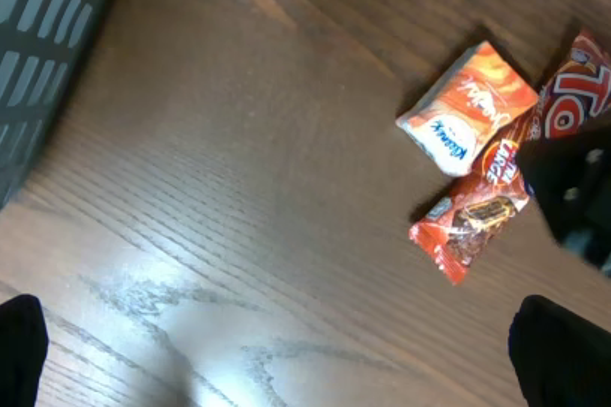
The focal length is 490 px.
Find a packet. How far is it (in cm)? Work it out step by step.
Position in the image: (590, 83)
Opposite edges: (432, 255), (610, 57)
Span in the image = √((610 - 432)² + (255 - 57)²) = 266 px
Real span ≈ 17.0 cm
Depth = focal length × real span / span in the image = 490 × 17.0 / 266 = 31.3 cm
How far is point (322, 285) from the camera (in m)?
0.340
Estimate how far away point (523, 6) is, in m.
0.329
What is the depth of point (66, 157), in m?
0.335
